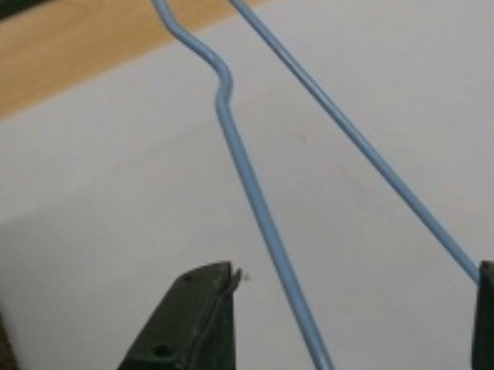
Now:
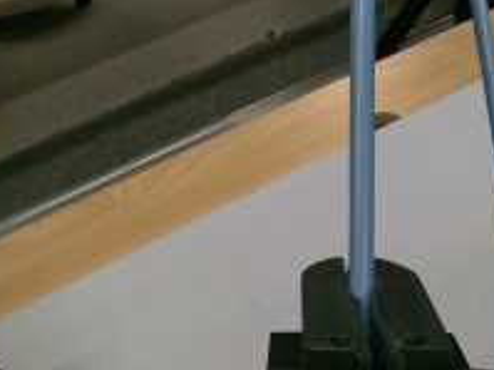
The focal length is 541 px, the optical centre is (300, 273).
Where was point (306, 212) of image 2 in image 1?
[375, 18]
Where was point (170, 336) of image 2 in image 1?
[180, 179]
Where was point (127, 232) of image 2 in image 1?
[120, 42]
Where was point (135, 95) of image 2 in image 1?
out of view
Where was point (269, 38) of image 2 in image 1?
out of view
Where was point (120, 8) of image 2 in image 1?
out of view
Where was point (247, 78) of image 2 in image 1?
out of view
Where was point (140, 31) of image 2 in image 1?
out of view
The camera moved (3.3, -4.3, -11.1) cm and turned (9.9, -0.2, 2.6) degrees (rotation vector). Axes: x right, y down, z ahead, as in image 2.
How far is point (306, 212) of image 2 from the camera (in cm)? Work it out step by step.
Match in image 1: (375, 18)
Lens distortion: small
Corrected for the turn = (375, 18) rotated by (-9.9, 0.2, -2.6) degrees = (363, 122)
Parallax in y = 122 - 212 = -90 px
Pixels from centre = 122 - 273 = -151 px
Depth = (focal length * move down - pixels from centre * move ahead) / parallax = (541 * (-4.3) - (-151) * (-11.1)) / (-90) = (-2326.3 - 1676.1) / (-90) = -4002.4 / (-90) = 44.5 cm
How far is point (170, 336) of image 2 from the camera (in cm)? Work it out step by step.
Match in image 1: (180, 179)
Lens distortion: small
Corrected for the turn = (180, 179) rotated by (-9.9, 0.2, -2.6) degrees = (182, 279)
Parallax in y = 279 - 336 = -57 px
Pixels from centre = 279 - 273 = 6 px
Depth = (focal length * move down - pixels from centre * move ahead) / parallax = (541 * (-4.3) - 6 * (-11.1)) / (-57) = (-2326.3 - (-66.6)) / (-57) = -2259.7 / (-57) = 39.6 cm
